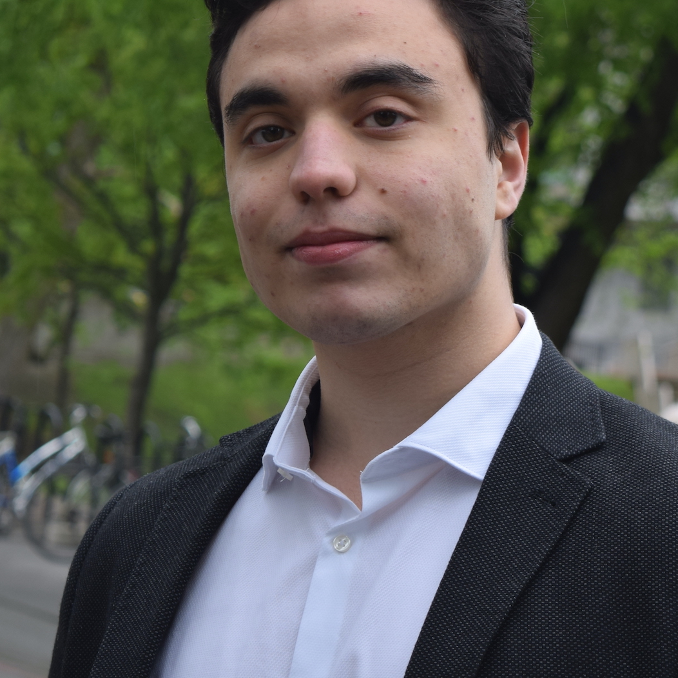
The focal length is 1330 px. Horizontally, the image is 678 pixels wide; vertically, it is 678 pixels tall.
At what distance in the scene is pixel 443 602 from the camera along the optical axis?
1459 millimetres

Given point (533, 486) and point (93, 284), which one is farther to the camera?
point (93, 284)

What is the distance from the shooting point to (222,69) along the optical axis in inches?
69.9

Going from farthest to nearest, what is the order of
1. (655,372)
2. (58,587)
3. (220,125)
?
(655,372)
(58,587)
(220,125)

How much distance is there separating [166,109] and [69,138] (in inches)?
285

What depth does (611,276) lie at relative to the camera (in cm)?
4026

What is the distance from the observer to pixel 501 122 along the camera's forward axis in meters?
1.71

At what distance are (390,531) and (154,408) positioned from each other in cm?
2589

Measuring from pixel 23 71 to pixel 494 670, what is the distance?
973 centimetres

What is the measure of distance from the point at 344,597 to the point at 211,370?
25080 millimetres

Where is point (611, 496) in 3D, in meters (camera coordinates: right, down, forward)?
(0.31, 0.18, 1.49)

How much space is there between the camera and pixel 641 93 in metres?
9.67

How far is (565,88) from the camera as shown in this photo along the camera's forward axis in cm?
1064

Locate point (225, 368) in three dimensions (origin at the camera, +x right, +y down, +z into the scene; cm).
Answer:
(-140, 36, 1658)

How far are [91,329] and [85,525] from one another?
1598 cm

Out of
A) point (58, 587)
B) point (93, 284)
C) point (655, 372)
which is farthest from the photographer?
point (655, 372)

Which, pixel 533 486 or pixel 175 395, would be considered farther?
pixel 175 395

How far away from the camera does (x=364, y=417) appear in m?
1.72

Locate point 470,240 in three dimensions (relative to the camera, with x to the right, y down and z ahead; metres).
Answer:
(0.16, -0.12, 1.58)

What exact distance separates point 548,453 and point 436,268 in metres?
0.25

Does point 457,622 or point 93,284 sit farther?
point 93,284

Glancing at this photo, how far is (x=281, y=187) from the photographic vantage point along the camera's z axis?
5.25 ft

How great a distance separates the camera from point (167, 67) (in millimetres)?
9574
